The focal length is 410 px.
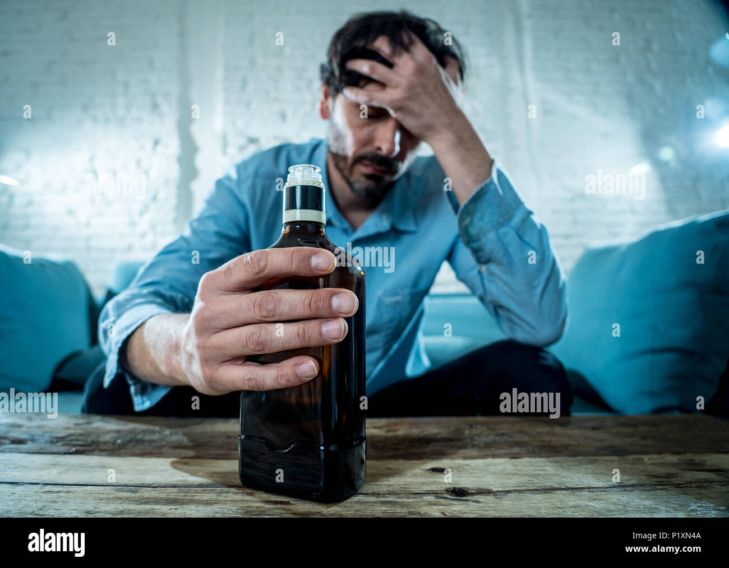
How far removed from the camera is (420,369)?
125 cm

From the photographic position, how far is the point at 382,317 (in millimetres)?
1030

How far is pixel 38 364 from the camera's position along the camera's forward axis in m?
1.41

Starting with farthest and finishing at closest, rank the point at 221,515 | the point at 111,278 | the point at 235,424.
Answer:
1. the point at 111,278
2. the point at 235,424
3. the point at 221,515

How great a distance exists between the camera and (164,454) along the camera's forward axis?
0.50m

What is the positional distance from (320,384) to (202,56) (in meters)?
2.47

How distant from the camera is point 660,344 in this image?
41.4 inches

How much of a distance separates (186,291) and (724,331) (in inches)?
48.5

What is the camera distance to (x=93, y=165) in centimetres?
219

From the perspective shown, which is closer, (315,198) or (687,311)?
(315,198)

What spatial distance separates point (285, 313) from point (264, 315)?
23mm

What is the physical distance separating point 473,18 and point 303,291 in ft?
8.16

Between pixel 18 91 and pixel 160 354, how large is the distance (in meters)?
2.60

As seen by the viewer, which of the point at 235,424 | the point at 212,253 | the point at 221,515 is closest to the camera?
the point at 221,515

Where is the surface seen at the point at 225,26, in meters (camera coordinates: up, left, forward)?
(1.41, 0.76, 2.24)

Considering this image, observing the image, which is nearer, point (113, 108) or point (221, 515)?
point (221, 515)

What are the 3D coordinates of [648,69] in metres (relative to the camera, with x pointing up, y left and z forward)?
(1.18, -1.56, 2.25)

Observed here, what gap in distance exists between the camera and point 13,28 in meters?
2.28

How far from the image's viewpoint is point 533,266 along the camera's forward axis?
0.90m

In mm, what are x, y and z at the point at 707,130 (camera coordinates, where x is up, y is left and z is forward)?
(855, -1912, 2293)

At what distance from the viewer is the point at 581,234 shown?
222 centimetres

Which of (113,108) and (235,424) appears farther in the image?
(113,108)
